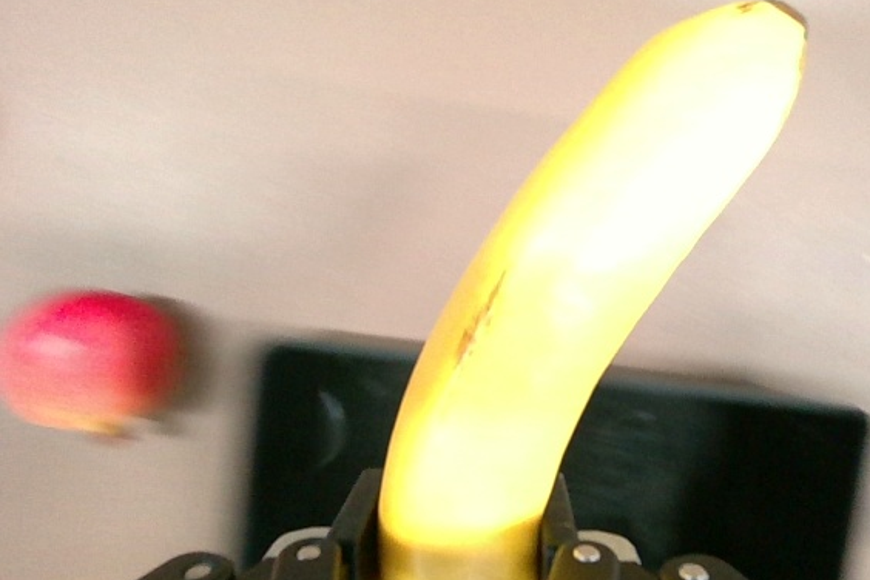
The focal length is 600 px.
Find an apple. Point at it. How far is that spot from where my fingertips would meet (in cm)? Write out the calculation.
Where the fingertips would meet: at (460, 524), depth: about 16.4 cm
Apple: at (90, 360), depth: about 30.2 cm
Forward = object depth - fingertip depth = 30.2 - 16.4 = 13.8 cm
Right of the fingertips: about -19.8 cm
Down from the fingertips: about -3.1 cm
Straight-line distance = sqrt(forward^2 + right^2 + down^2) = sqrt(13.8^2 + (-19.8)^2 + (-3.1)^2) = 24.3 cm
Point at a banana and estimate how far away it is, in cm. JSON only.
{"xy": [619, 202], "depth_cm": 11.3}
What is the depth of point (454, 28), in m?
0.369
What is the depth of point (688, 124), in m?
0.113
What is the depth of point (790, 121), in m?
0.390
